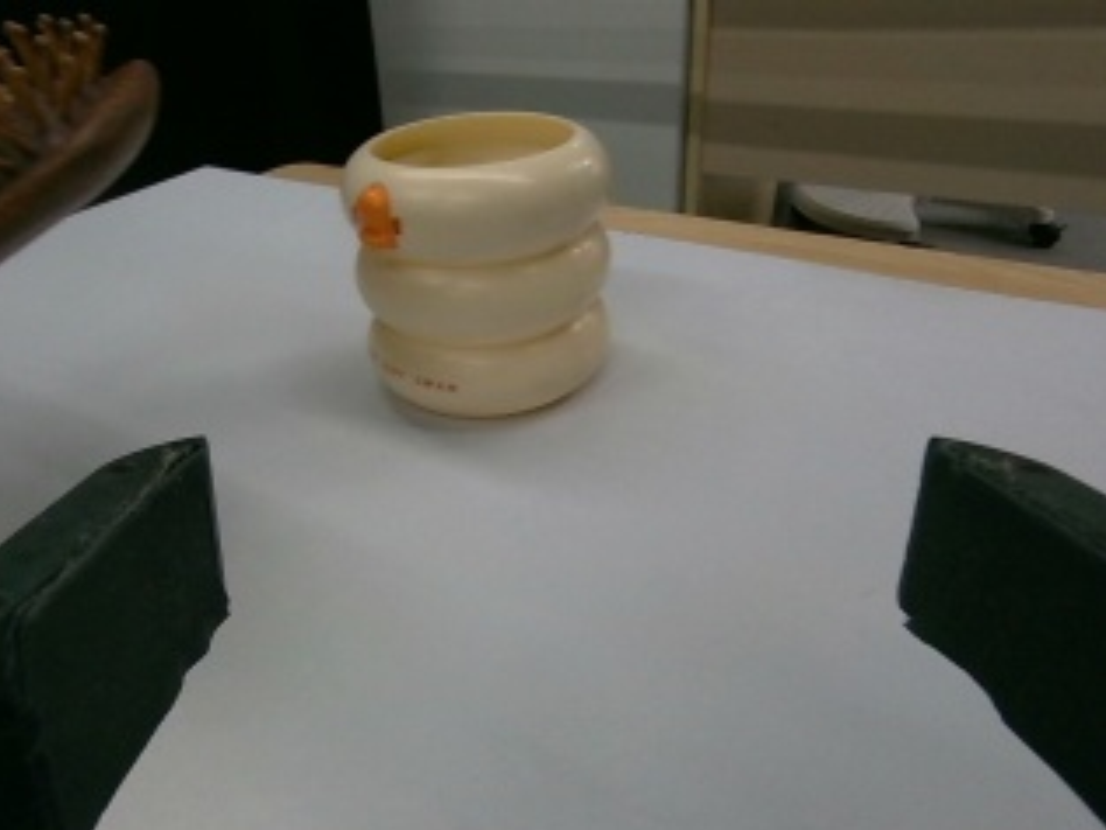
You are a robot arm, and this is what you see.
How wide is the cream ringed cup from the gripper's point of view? 9.5 cm
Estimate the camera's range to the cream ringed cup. 26.8 cm
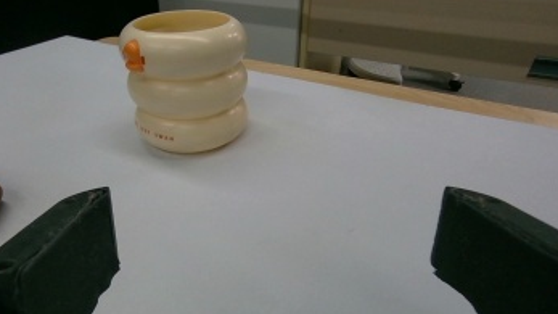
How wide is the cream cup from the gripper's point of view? 9.7 cm
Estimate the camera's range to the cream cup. 25.7 cm
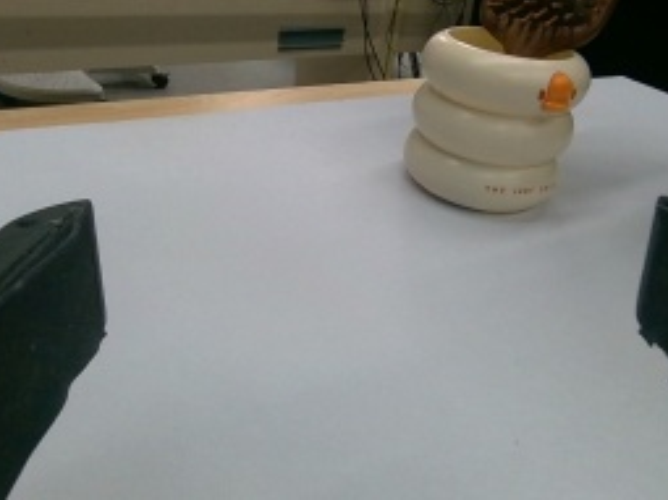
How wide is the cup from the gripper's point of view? 9.9 cm
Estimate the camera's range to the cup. 33.2 cm
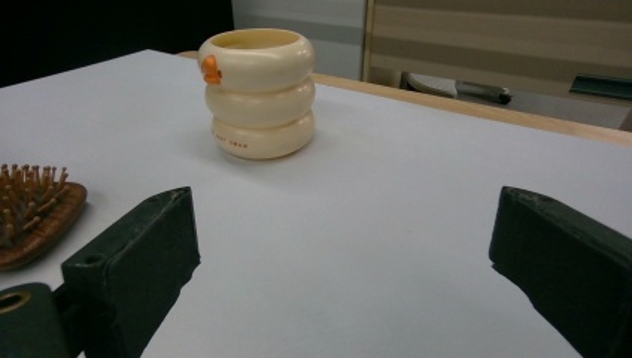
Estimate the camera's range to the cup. 26.5 cm
